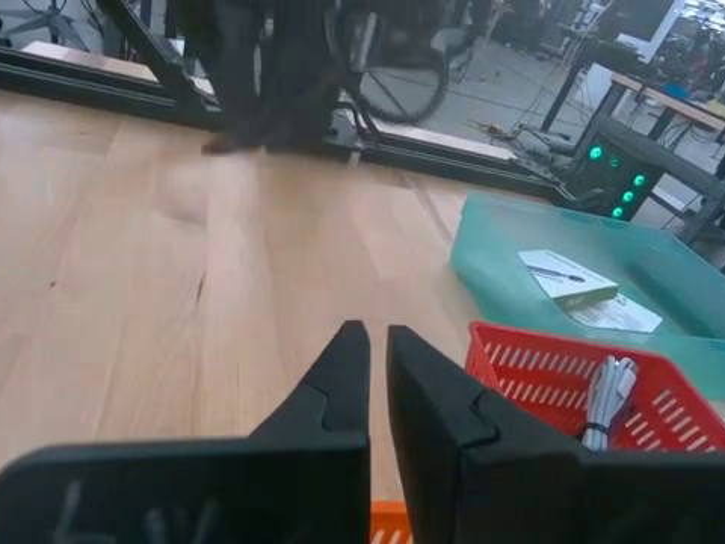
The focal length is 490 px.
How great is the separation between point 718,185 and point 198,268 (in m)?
3.916

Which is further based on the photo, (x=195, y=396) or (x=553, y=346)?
(x=553, y=346)

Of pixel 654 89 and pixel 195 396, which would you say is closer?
pixel 195 396

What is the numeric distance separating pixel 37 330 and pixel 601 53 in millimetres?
4682

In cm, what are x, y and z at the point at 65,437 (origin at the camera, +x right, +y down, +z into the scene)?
(-13.8, 7.7, 22.1)

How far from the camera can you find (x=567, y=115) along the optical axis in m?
4.240

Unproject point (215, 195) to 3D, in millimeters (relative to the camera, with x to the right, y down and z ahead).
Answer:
(-134, -69, 440)

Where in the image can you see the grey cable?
(603, 396)

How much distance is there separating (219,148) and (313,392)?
49.9 cm

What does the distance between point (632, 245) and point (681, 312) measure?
84mm

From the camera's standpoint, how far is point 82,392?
0.242m

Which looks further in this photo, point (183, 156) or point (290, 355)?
point (183, 156)

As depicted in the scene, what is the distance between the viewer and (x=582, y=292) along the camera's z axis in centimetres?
42.6

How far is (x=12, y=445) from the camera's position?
21.0 centimetres

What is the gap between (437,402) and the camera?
0.071m

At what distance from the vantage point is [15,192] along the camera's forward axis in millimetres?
354

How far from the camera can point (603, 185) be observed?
3670mm

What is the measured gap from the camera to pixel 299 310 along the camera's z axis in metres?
0.347

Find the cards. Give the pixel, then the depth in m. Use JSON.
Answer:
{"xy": [573, 287], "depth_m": 0.428}
